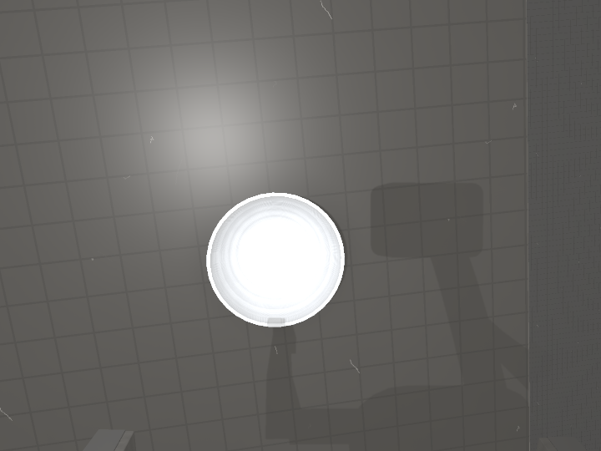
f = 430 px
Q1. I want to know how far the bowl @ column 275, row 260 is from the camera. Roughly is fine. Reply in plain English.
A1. The z-distance from the camera to the bowl @ column 275, row 260 is 42 centimeters.

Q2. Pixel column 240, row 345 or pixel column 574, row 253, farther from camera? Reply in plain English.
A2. From the camera's viewpoint, the farther of pixel column 240, row 345 and pixel column 574, row 253 is pixel column 574, row 253.

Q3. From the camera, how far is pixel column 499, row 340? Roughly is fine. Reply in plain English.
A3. The camera sees pixel column 499, row 340 at a depth of 46 centimeters.

